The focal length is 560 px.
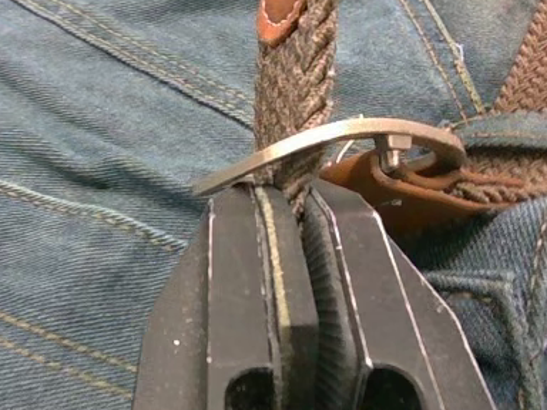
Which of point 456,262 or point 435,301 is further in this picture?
point 456,262

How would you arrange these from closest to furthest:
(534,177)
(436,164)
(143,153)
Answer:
(436,164) → (534,177) → (143,153)

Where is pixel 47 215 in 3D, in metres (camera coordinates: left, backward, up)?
(0.066, -0.158, -0.003)

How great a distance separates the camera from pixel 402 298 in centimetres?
6.5

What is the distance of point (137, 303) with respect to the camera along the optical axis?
0.478ft

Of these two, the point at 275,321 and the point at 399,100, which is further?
the point at 399,100

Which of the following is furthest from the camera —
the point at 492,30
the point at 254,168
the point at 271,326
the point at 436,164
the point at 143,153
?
the point at 492,30

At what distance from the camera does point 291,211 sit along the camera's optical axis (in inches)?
3.09

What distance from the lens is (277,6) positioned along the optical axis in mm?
98

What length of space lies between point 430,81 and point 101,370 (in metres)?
0.144

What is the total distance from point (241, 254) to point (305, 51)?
36 mm

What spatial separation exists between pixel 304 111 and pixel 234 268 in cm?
2.9

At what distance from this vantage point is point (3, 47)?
0.203m

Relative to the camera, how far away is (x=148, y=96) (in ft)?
0.648

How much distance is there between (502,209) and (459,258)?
0.014 meters

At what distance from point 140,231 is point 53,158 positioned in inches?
1.61

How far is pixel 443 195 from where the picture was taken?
0.109 m

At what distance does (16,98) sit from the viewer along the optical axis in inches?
7.44

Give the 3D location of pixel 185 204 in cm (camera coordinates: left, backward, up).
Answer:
(2.6, -16.4, 0.0)

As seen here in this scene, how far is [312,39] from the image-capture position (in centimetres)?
8.5

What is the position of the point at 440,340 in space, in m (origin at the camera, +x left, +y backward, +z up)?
(-0.018, -0.062, -0.015)
